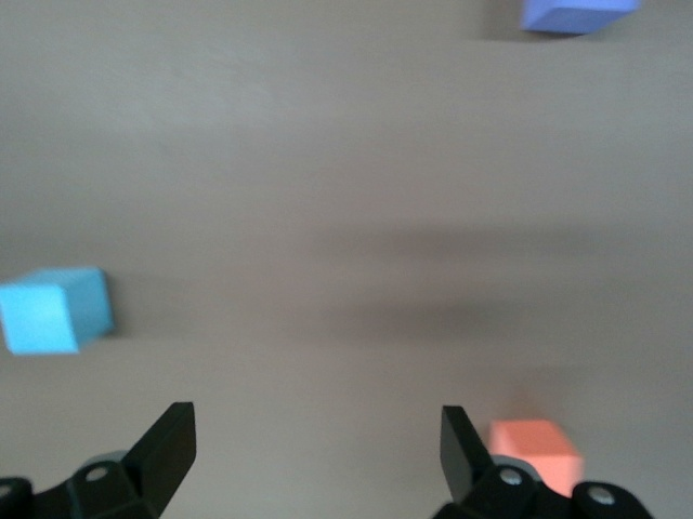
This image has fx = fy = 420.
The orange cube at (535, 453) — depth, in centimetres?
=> 41.2 centimetres
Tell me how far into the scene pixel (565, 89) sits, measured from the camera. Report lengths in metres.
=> 0.377 metres
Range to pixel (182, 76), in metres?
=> 0.373 metres
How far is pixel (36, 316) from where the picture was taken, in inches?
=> 14.1 inches
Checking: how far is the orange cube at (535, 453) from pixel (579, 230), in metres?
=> 0.225 metres
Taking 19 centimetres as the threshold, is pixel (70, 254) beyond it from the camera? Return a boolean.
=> true
